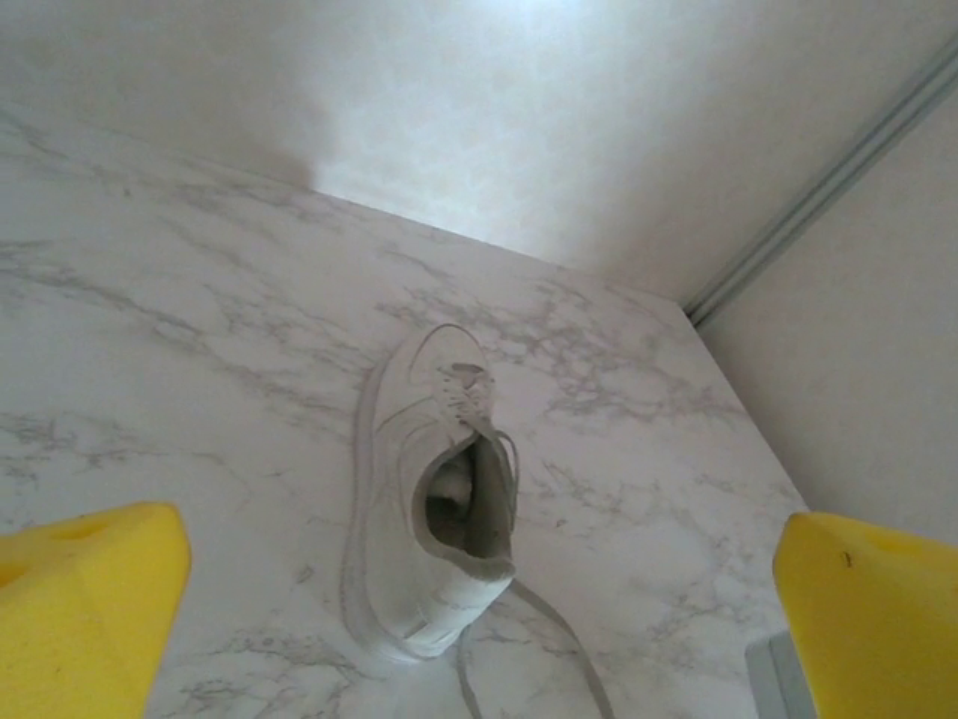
(1) How far to the left or right of where the gripper is pointing is the white sneaker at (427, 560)?
A: left by 1.1 inches
B: right by 1.1 inches
Solution: A
(2) Given the gripper's current pointing direction, how far ahead of the fingertips is the white sneaker?
A: 10.1 inches
B: 5.5 inches
Solution: B
(3) In the wrist-mounted camera's picture, how far above or below the tool's aim does the white sneaker appear?
A: down by 6.5 inches
B: up by 6.5 inches
Solution: A
